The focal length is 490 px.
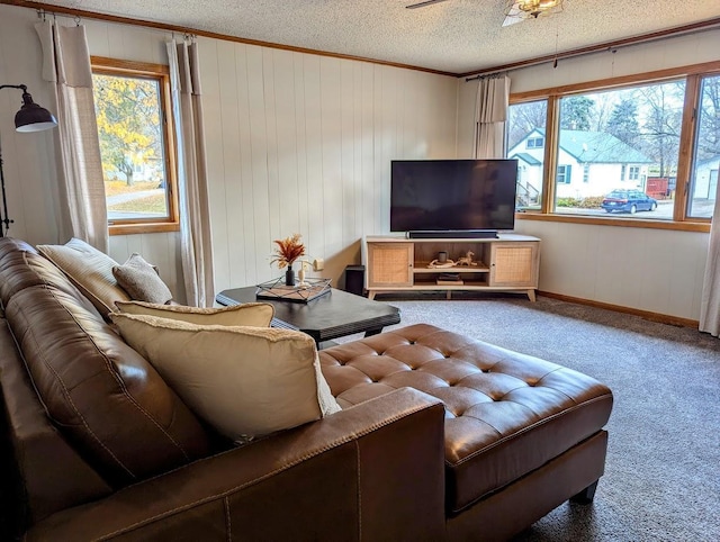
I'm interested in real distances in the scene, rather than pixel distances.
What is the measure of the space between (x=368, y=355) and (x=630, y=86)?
12.5ft

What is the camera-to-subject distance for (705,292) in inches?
149

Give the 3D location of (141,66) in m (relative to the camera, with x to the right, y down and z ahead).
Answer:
(-1.65, -1.54, 3.70)

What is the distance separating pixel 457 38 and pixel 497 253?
2008 millimetres

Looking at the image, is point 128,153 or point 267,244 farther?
point 267,244

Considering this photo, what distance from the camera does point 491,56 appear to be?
4805 mm

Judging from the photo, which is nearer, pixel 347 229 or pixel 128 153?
pixel 128 153

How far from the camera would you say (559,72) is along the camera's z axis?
4777 mm

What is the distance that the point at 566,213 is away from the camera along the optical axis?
196 inches

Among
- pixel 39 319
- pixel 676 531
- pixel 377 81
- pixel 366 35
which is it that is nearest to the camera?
pixel 39 319

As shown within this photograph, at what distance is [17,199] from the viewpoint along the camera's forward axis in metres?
3.34

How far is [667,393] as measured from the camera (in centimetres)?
279

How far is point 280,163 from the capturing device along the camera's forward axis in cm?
452

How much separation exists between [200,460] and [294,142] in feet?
13.0

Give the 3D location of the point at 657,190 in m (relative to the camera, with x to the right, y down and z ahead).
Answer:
(2.58, -0.70, 4.25)

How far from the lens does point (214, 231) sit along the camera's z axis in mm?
4203

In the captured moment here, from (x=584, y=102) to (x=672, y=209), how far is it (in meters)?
1.32

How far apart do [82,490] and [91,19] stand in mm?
3653

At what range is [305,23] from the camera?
370 centimetres

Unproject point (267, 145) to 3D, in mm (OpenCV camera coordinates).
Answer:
(-832, -1125, 4406)

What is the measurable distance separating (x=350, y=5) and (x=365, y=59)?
157 centimetres

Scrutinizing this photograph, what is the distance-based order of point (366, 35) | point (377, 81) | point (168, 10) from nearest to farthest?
point (168, 10)
point (366, 35)
point (377, 81)

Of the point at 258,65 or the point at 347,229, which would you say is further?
the point at 347,229
